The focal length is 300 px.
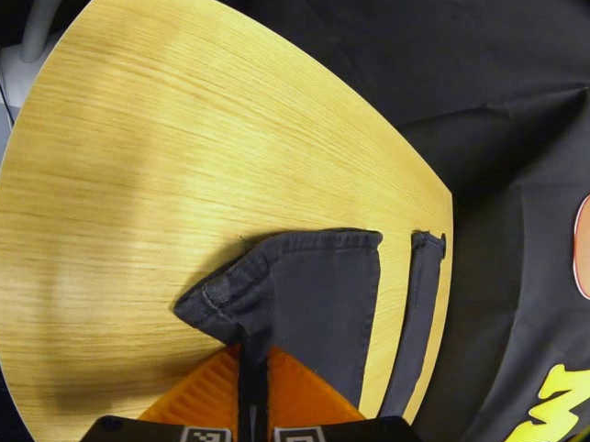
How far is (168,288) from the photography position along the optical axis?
0.350 feet

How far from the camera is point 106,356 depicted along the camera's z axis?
0.271 feet

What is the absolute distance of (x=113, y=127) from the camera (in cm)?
9.0

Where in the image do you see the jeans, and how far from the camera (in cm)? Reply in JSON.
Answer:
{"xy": [306, 295], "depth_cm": 16.5}

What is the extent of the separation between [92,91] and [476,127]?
668mm

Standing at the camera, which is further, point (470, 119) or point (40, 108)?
point (470, 119)

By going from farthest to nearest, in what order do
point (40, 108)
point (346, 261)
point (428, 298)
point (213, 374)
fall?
point (428, 298) → point (346, 261) → point (213, 374) → point (40, 108)

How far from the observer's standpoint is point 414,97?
20.65 inches

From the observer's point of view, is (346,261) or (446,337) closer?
(346,261)

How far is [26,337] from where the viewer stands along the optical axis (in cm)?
6.0

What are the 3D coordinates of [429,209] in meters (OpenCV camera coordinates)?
(0.198, -0.020, 0.398)

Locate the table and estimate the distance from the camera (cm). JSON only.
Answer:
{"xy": [150, 135], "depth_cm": 10.2}

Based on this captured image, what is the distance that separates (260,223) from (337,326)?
0.335 ft

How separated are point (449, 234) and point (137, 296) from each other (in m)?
0.546

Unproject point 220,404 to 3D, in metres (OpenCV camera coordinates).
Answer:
(-0.024, 0.072, 0.081)

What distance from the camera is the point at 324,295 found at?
17.8 centimetres

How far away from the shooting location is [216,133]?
12.7cm

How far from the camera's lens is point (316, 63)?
197 millimetres

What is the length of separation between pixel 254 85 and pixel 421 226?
29.6 cm
